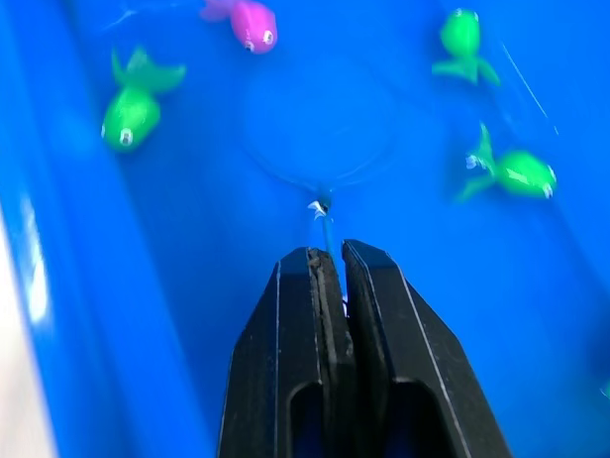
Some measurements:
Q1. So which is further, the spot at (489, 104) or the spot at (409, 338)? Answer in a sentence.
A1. The spot at (489, 104) is further.

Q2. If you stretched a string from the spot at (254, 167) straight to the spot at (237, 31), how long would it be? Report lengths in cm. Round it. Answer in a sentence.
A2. My estimate is 6 cm.

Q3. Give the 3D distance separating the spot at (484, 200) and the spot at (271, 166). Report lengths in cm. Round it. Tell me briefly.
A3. 9 cm or so.

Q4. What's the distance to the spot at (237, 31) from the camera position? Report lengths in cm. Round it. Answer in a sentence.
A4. The camera is 15 cm from the spot at (237, 31).

